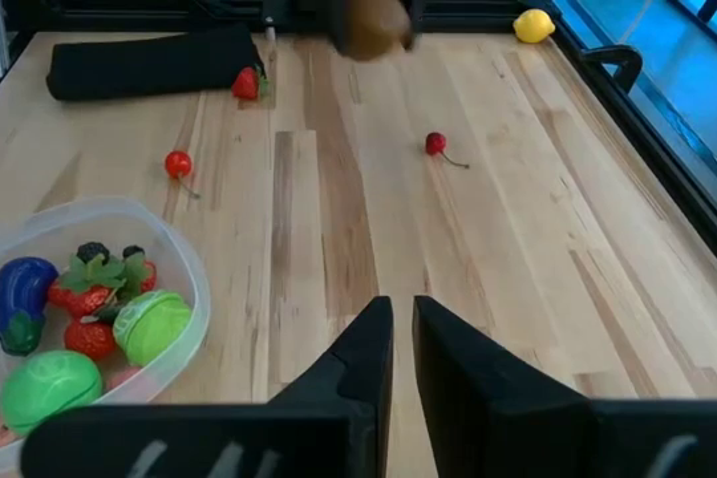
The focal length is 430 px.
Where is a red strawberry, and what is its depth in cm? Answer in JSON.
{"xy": [88, 337], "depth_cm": 27.8}
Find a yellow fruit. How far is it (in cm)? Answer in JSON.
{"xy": [534, 25], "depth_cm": 61.7}
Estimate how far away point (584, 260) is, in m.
0.386
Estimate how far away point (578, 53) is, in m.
0.591
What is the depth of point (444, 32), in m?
0.639
